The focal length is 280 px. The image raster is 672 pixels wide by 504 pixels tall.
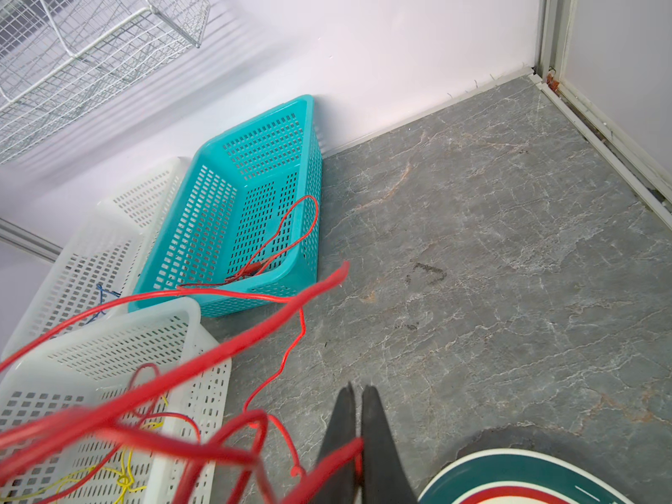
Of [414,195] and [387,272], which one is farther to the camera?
[414,195]

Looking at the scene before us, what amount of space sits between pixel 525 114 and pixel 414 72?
19.7cm

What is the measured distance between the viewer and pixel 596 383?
22.5 cm

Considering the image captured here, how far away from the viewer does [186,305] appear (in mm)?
336

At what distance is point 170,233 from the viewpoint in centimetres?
46.5

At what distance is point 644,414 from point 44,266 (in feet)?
3.81

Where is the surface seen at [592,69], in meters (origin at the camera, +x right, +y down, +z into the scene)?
(0.360, -0.241, 0.363)

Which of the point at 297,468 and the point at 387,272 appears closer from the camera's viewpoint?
the point at 297,468

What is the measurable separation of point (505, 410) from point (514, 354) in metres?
0.05

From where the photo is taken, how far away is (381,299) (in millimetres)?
353

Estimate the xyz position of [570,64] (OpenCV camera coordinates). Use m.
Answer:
(0.365, -0.273, 0.404)

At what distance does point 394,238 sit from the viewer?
389mm

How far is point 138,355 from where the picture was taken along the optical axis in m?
0.42

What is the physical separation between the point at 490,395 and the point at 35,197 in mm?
951

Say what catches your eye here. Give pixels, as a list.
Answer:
- yellow cable [124, 478]

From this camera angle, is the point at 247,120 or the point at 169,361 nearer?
the point at 169,361

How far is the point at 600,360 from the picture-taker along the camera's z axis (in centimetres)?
23.0

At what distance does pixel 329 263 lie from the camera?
1.373 ft
